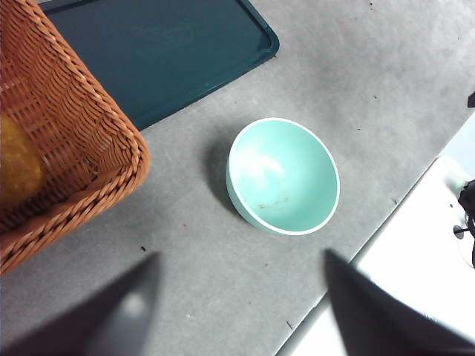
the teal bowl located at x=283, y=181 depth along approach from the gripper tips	25.3cm.
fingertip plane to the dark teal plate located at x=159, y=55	29.7cm.
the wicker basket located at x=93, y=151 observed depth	29.6cm.
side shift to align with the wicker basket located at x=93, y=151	13.2cm left.
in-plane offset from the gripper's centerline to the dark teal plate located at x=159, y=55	9.5cm left, then 6.8cm up.
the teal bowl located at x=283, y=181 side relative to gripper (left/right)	Right.
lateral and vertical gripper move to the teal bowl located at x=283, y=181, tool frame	4.4cm right, then 6.6cm down.
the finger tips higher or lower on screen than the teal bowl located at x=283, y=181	Lower.
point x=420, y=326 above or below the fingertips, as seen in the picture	Below.
